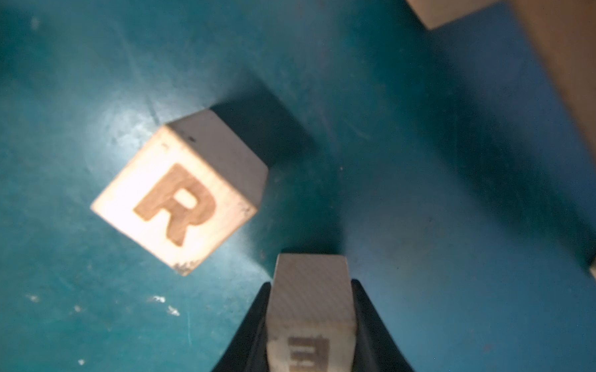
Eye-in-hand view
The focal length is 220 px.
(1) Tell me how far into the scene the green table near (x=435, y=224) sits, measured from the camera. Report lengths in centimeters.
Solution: 10.0cm
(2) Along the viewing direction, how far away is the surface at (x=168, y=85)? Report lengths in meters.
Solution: 0.076m
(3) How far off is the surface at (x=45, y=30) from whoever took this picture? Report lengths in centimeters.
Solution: 6.9cm
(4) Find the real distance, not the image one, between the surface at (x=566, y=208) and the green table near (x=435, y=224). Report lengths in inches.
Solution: 2.5in
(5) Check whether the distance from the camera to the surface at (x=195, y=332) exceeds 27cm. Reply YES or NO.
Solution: NO
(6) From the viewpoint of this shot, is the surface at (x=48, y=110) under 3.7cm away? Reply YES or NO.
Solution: NO
